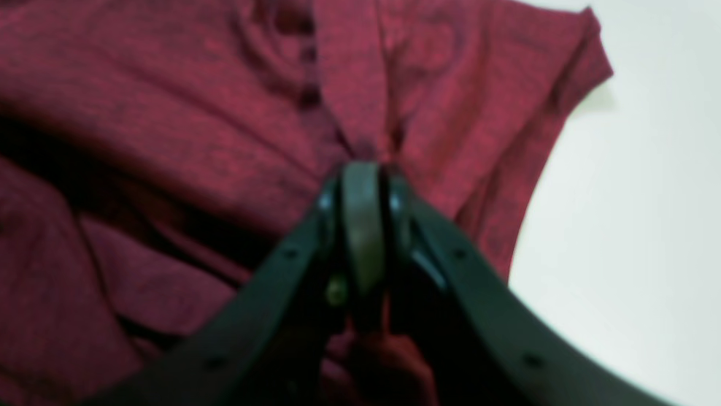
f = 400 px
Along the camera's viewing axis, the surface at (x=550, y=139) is 5.8 inches out.
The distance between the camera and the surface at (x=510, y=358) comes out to 2.2 inches.
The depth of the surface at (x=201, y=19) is 6.1 inches.
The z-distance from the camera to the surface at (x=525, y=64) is 5.8 inches.
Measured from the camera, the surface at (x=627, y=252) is 5.7 inches away.
